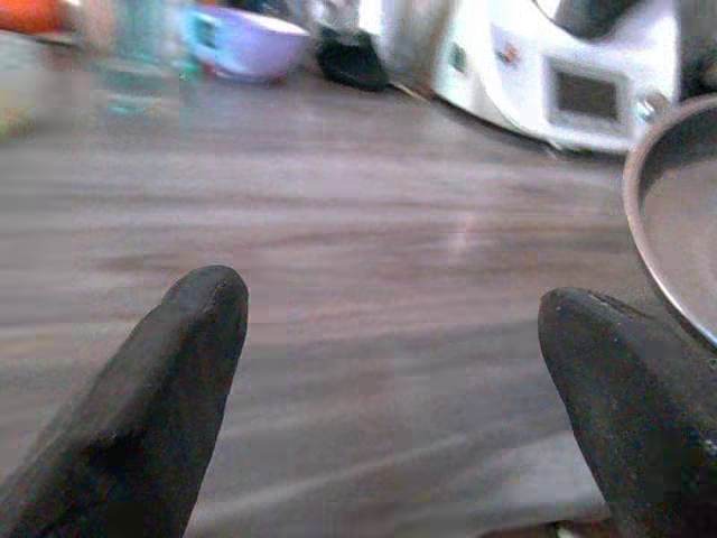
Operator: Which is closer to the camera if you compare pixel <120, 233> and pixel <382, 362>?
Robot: Pixel <382, 362>.
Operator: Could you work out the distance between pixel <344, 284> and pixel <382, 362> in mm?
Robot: 50 mm.
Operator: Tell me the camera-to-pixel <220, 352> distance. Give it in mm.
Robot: 82 mm.
